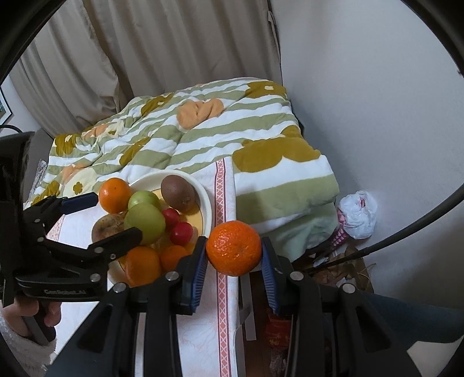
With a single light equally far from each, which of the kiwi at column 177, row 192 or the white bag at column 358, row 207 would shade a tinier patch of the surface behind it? the kiwi
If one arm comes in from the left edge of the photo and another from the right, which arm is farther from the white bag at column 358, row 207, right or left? left
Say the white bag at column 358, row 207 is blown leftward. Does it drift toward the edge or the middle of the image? the middle
